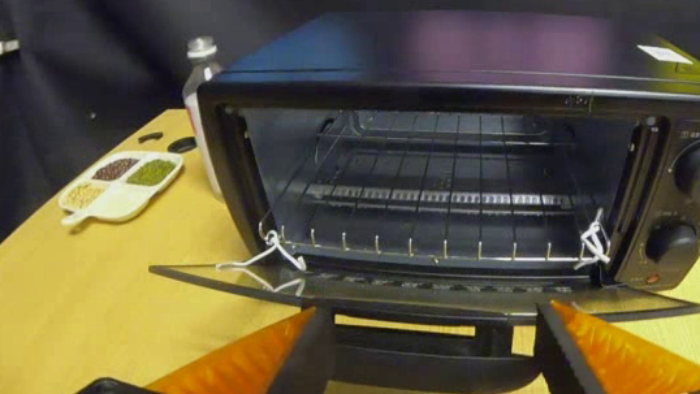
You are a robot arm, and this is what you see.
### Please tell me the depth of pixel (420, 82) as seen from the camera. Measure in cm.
Estimated at 20.2 centimeters.

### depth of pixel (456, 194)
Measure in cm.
Its depth is about 35.4 centimeters.

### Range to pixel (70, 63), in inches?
About 26.5 inches.

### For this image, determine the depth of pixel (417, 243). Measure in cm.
The depth is 32.3 centimeters.

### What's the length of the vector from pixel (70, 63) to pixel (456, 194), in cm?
Estimated: 78.2 centimeters.

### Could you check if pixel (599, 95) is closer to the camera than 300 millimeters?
yes

